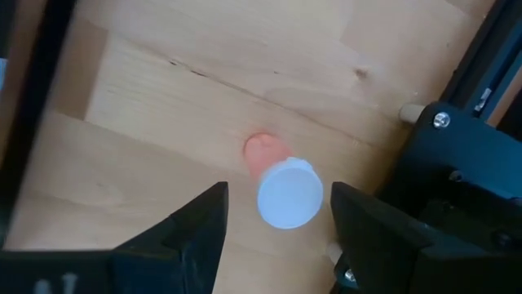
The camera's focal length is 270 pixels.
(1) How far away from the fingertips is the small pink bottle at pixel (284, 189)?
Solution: approx 0.008 meters
